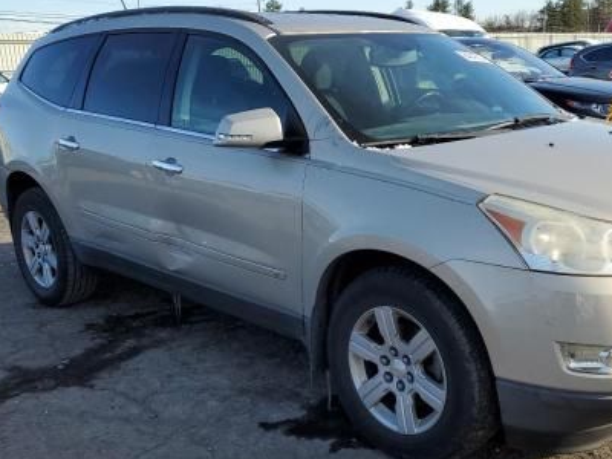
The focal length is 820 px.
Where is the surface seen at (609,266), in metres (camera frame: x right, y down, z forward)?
(1.02, 0.13, 2.72)

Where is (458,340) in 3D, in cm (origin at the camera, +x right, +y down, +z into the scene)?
(55, 40, 296)

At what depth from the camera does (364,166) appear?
3.35m

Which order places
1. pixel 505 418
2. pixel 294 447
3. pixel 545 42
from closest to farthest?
pixel 505 418 < pixel 294 447 < pixel 545 42

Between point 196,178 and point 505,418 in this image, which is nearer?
point 505,418

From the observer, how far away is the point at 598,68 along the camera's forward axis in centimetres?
1573

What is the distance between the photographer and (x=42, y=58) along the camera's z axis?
5.85 meters

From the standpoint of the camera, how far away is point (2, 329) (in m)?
5.38

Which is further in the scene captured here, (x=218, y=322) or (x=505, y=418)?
(x=218, y=322)

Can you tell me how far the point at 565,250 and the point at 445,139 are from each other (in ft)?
3.15

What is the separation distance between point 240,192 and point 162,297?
7.15 ft

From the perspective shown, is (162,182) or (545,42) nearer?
(162,182)

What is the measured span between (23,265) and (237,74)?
109 inches

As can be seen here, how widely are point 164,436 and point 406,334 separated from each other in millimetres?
1251

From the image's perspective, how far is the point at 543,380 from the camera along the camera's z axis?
9.10ft

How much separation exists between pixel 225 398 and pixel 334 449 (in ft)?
2.63

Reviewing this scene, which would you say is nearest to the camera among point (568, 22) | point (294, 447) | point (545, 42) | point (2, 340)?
point (294, 447)

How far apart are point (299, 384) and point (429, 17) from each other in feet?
33.3

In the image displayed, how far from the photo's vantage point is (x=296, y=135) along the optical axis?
366 cm

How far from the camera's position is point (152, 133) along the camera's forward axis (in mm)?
4486

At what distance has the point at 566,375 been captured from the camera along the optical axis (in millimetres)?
2735

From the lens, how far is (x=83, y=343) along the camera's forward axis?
5.02 m

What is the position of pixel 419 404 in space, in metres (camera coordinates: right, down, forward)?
(0.46, 0.71, 3.30)
